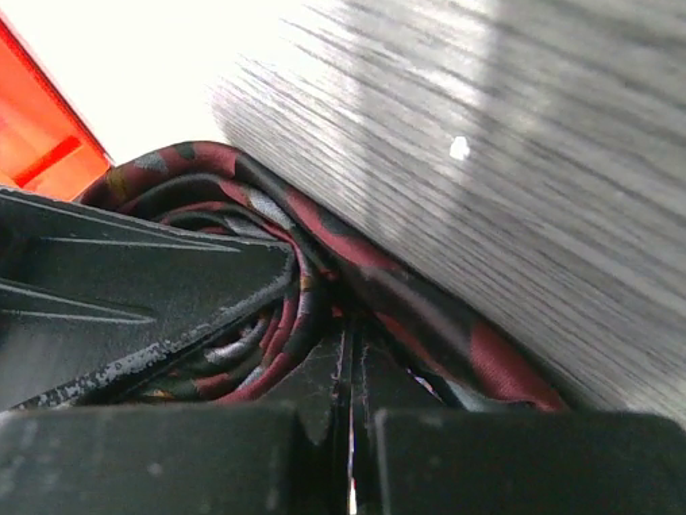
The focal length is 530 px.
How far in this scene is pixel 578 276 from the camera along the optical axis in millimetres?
63

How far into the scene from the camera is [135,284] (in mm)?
131

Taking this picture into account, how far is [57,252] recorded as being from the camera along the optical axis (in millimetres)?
137

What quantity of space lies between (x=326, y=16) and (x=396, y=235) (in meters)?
0.043

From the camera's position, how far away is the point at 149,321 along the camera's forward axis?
12.6cm

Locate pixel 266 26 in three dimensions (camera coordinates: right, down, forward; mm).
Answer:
(-11, -34, 80)

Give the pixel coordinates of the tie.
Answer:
[459, 334]

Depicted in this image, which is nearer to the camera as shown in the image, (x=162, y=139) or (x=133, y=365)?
(x=133, y=365)

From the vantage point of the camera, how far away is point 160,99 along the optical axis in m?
0.165

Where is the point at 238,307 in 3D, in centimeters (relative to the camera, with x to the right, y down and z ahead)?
(-2.5, 1.2, 12.6)

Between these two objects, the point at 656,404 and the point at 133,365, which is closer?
the point at 656,404

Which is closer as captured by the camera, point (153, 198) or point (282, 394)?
point (282, 394)

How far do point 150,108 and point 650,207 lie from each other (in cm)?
17.5

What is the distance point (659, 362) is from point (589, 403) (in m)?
0.025

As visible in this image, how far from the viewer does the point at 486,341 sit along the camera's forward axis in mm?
88

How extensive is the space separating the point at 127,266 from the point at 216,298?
2.5 cm

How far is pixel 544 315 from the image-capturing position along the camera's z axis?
0.075 metres

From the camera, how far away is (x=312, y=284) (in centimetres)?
11.9
